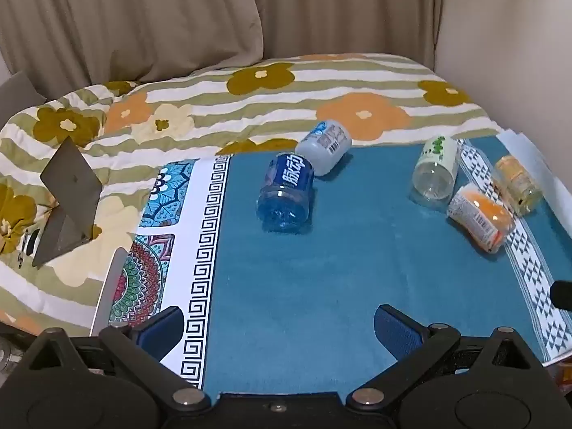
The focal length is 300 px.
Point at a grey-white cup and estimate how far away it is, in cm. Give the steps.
Pixel: (326, 144)
Endpoints: (310, 132), (339, 161)
Span in the image = sqrt((339 - 310)**2 + (161 - 132)**2) = 41 px
Physical span ~ 5.8 cm
Depth = focal length * physical span / span in the image = 300 * 5.8 / 41 = 42.4 cm
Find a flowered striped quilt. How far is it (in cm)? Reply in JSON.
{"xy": [243, 95], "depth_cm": 101.0}
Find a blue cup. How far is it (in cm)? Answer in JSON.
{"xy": [285, 189], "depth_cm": 35.1}
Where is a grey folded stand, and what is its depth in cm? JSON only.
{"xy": [68, 196], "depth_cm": 61.4}
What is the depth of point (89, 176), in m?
0.770
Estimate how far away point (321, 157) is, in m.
0.409
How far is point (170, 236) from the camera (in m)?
0.406
